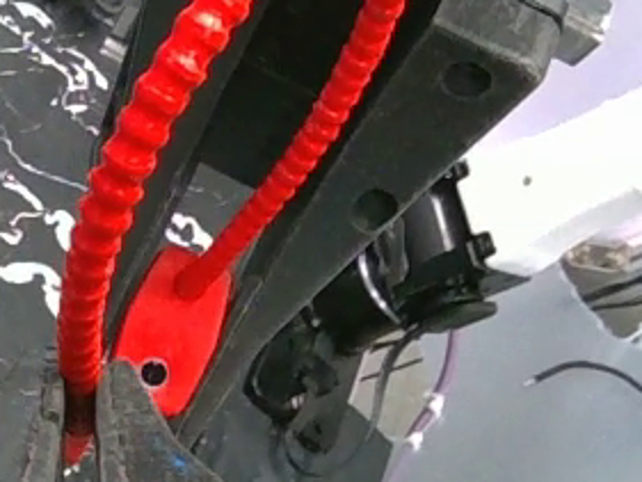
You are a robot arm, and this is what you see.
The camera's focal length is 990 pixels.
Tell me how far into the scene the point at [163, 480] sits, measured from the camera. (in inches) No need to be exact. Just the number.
4
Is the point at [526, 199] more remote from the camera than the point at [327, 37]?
Yes.
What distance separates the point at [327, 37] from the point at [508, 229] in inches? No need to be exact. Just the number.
15
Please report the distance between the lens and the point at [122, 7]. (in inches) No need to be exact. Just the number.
26
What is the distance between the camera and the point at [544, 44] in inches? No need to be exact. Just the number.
7
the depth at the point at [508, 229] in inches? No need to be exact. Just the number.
22
